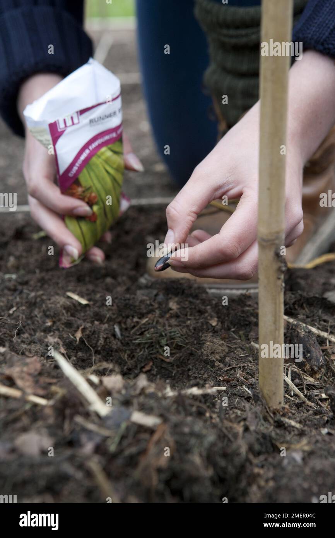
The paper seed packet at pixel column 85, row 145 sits 0.592 meters from the camera.
